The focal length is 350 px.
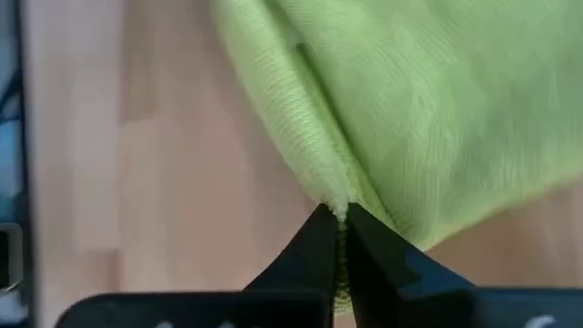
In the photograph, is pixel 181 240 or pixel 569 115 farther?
pixel 181 240

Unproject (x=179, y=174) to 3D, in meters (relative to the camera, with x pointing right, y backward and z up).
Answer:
(-0.051, -0.163, -0.005)

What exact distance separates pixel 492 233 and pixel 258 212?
8.3cm

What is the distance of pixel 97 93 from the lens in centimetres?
19.4

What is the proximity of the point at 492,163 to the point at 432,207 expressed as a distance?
23 mm

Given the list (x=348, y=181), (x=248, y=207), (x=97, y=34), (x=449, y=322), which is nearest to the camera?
(x=449, y=322)

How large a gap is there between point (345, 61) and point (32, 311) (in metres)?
0.260

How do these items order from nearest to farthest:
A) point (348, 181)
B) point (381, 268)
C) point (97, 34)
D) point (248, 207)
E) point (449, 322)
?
point (449, 322) < point (381, 268) < point (348, 181) < point (248, 207) < point (97, 34)

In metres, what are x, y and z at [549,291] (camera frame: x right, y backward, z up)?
(0.027, -0.035, -0.013)

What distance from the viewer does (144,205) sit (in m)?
0.176

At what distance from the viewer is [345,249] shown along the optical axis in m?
0.090

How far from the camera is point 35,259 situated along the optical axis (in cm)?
23.1

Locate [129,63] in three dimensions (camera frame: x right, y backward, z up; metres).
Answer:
(-0.083, -0.179, 0.051)

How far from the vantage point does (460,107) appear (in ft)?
0.338

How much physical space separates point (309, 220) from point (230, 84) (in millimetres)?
79

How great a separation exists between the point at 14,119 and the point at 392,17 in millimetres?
260

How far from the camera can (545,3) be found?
98 millimetres

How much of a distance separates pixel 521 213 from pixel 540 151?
0.019 metres

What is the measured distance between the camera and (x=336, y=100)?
11.3 cm

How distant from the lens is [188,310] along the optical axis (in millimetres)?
35

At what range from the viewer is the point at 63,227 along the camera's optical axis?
214 mm

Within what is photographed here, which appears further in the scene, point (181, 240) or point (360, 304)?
point (181, 240)

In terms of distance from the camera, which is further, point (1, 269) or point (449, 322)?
point (1, 269)
